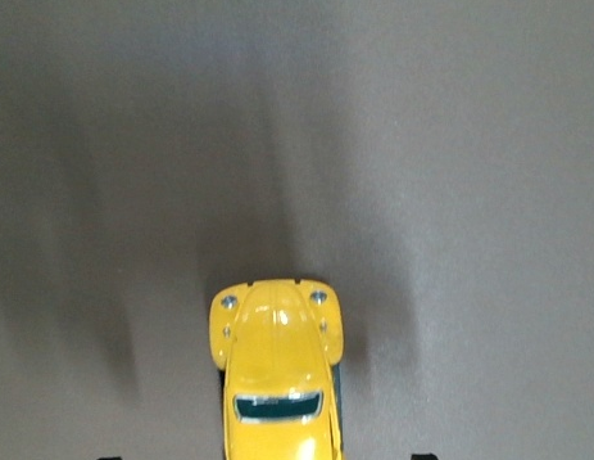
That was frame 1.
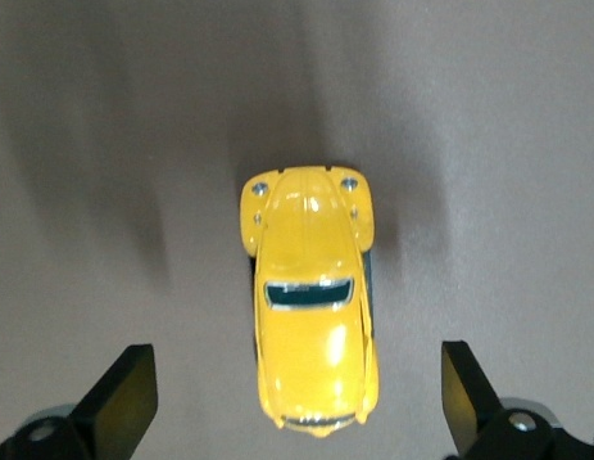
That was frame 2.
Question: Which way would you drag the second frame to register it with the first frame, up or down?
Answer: down

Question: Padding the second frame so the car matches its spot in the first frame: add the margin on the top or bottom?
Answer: top

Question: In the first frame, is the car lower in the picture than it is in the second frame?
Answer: yes

